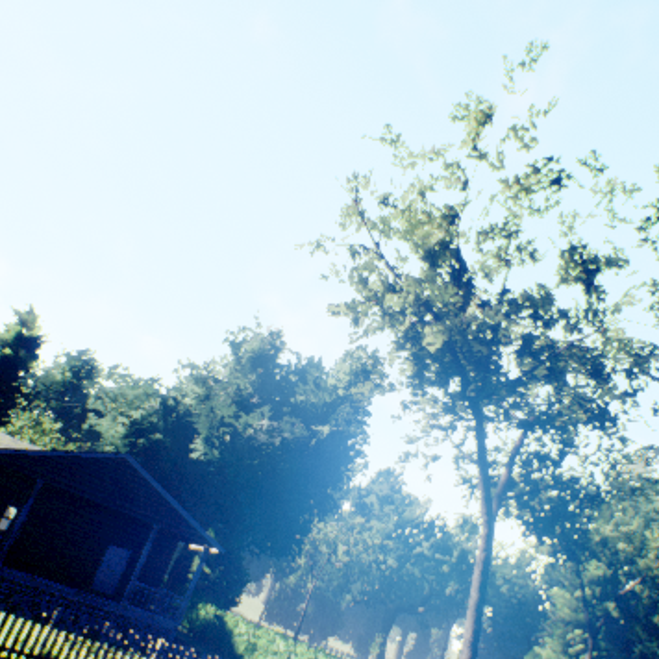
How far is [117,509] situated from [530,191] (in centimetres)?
2021

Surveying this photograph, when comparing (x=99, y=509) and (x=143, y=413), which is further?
(x=143, y=413)

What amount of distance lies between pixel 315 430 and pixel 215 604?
1337 cm

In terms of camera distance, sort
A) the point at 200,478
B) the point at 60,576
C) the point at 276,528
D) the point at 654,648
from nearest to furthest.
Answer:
the point at 60,576 → the point at 276,528 → the point at 200,478 → the point at 654,648

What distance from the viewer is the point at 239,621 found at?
2911cm

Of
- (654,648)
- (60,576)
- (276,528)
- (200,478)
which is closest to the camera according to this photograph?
(60,576)

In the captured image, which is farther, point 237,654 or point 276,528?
point 276,528

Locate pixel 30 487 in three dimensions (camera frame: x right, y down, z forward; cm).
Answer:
(-1399, 759, 2699)

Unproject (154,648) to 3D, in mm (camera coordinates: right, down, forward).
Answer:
(-4195, 7702, 13271)

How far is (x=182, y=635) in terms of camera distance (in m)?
30.8

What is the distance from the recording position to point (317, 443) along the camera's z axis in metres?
40.3

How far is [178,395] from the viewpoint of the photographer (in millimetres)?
44783

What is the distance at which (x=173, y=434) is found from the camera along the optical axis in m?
42.6

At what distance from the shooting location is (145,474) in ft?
80.2

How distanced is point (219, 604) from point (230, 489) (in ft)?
30.8

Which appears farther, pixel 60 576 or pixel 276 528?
pixel 276 528

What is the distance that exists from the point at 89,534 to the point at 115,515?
160 cm

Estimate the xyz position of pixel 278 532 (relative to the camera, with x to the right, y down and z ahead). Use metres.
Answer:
(-3.59, 14.47, 39.95)

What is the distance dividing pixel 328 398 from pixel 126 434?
586 inches

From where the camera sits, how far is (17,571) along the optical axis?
21.5m

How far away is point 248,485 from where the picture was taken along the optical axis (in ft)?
146

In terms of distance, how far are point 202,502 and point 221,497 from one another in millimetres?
1680

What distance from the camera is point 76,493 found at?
76.9ft
